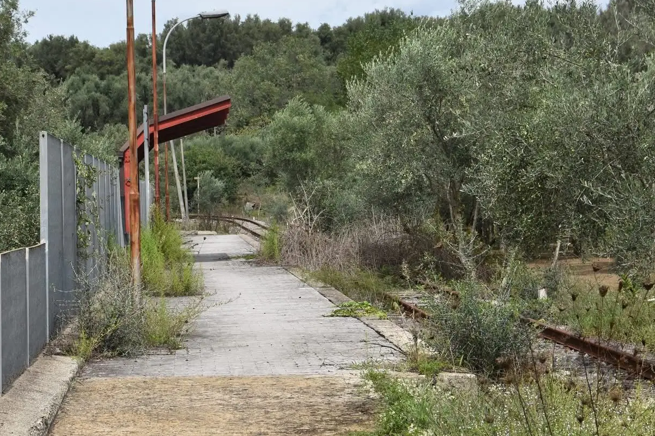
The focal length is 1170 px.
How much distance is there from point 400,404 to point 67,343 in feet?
18.7

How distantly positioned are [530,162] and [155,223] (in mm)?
14118

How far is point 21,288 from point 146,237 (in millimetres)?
12458

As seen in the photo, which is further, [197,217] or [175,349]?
[197,217]

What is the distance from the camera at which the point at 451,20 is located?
1062 inches

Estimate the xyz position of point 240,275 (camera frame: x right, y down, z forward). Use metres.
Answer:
(-2.05, 1.35, 27.39)

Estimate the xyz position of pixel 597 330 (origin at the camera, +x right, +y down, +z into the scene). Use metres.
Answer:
(3.25, 1.36, 14.13)

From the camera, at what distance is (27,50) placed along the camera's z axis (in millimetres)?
44096

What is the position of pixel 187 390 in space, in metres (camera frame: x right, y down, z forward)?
(-1.31, 1.62, 10.92)

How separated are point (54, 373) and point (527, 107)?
10760 mm

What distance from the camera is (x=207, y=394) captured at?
10.7 m

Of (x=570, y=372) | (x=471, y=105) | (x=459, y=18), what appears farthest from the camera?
(x=459, y=18)

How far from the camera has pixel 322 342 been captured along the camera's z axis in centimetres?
1437

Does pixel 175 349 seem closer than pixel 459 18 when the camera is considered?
Yes

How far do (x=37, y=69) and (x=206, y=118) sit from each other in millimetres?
14671

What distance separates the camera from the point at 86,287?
46.9 feet

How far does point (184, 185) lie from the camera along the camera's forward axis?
67106 millimetres

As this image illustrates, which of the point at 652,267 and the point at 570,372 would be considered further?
the point at 652,267

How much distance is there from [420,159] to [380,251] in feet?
7.90

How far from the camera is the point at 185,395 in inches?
421

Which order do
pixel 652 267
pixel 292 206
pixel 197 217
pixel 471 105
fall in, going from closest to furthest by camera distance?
1. pixel 652 267
2. pixel 471 105
3. pixel 292 206
4. pixel 197 217

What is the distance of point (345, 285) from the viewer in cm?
2304

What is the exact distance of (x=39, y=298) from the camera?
40.2 feet
